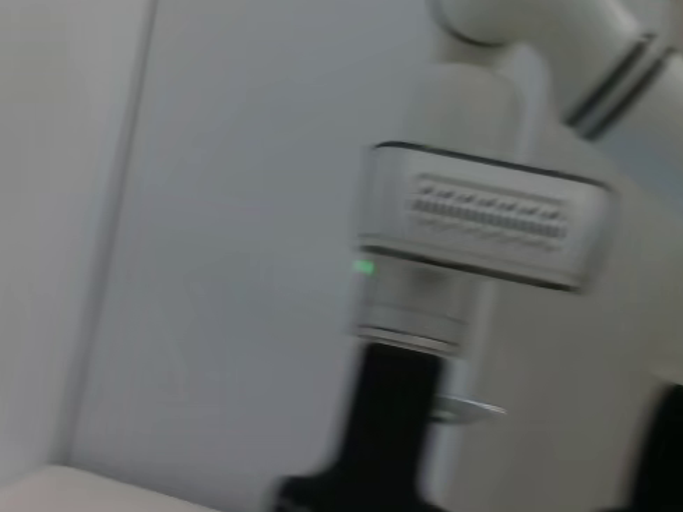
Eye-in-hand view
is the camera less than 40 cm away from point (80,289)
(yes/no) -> No
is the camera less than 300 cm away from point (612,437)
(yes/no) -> Yes
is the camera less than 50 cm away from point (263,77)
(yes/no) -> No
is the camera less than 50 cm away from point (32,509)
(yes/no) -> No
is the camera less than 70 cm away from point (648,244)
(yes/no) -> No
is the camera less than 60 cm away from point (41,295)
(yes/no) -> No
